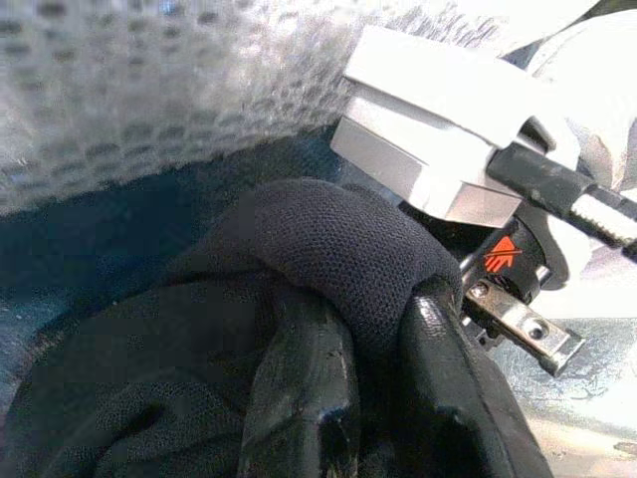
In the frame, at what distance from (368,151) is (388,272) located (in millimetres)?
40

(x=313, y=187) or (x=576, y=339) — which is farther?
(x=576, y=339)

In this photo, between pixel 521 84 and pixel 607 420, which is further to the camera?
pixel 607 420

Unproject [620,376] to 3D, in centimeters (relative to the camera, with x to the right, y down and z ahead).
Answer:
(18.0, 8.4, 24.4)

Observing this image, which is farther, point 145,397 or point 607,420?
point 607,420

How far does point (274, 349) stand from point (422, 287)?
2.9 cm

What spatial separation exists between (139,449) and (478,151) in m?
0.095

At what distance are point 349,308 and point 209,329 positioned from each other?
4.3 centimetres

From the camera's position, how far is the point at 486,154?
0.081 m

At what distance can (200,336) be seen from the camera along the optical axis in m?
0.096

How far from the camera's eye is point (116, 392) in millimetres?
95

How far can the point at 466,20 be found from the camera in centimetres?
10.7

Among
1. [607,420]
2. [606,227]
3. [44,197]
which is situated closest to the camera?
[606,227]

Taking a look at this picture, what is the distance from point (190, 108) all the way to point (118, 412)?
7.2 cm

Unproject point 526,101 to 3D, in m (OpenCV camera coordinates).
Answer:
(0.037, -0.025, 0.074)

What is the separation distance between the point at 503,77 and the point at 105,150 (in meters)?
0.085

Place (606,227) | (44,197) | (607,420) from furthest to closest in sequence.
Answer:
(607,420)
(44,197)
(606,227)

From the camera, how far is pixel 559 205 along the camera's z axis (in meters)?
0.075

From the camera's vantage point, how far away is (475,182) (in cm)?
8.4

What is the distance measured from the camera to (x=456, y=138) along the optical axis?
8.0cm

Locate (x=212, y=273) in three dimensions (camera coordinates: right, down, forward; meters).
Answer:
(-0.027, 0.009, 0.101)

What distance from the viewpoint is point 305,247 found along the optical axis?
71 millimetres

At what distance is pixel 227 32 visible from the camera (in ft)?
0.264
